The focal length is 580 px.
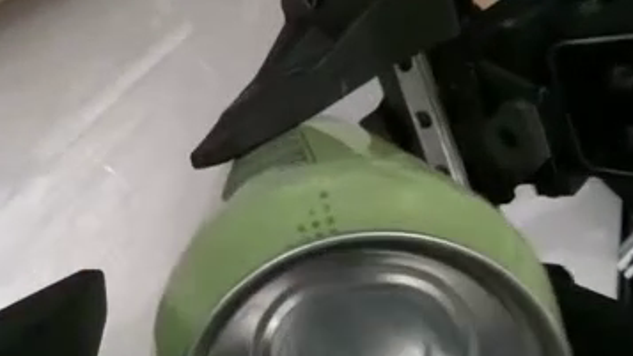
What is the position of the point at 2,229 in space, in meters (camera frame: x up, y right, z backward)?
(-0.026, -0.159, -0.273)

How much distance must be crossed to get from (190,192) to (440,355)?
0.951 ft

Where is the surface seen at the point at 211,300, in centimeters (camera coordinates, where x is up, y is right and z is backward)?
(-1.6, -1.4, -7.2)

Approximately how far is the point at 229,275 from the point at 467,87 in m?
0.136

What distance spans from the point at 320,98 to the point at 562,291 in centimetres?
7.6

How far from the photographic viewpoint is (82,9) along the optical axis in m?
0.370

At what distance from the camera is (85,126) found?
1.081 ft

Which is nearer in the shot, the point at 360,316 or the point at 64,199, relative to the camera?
the point at 360,316

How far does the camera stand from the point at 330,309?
2.95 inches

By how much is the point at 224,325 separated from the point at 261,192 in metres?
0.020

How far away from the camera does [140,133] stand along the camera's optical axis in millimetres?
350

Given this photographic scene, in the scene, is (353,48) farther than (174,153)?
No

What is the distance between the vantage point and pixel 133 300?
296mm

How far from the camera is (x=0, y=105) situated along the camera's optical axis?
0.304 m

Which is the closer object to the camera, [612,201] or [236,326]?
[236,326]

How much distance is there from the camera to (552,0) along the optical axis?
0.192 meters

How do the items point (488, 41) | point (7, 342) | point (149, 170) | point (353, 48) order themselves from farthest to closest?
point (149, 170) > point (488, 41) > point (353, 48) > point (7, 342)

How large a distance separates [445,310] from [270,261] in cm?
2.4

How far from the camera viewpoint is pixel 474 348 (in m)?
0.077

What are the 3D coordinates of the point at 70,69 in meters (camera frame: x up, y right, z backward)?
(0.067, -0.153, -0.342)

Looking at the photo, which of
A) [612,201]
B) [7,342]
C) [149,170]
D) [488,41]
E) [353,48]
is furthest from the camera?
[612,201]

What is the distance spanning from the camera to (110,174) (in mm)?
324
